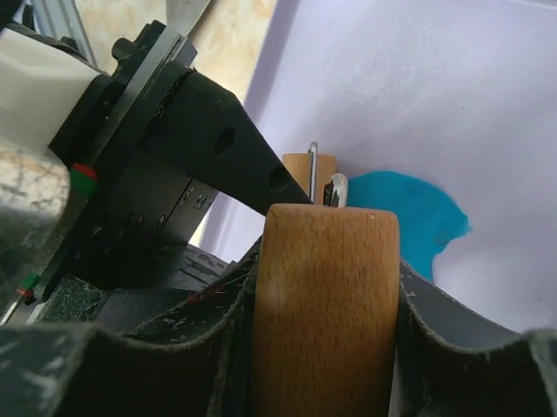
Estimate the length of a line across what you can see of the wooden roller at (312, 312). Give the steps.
Real size ≈ 2.9 cm
Edge pixels: (255, 308), (395, 318)
Size in pixels = sqrt((395 - 255)^2 + (318 - 308)^2) = 140 px
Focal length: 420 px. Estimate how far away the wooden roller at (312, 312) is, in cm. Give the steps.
Depth = focal length * real size / size in pixels = 420 * 2.9 / 140 = 8.7 cm
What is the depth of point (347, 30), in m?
0.251
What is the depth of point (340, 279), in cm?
8.3
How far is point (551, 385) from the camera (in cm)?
3.1
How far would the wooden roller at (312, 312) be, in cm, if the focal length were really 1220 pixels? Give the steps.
Depth = focal length * real size / size in pixels = 1220 * 2.9 / 140 = 25.3 cm
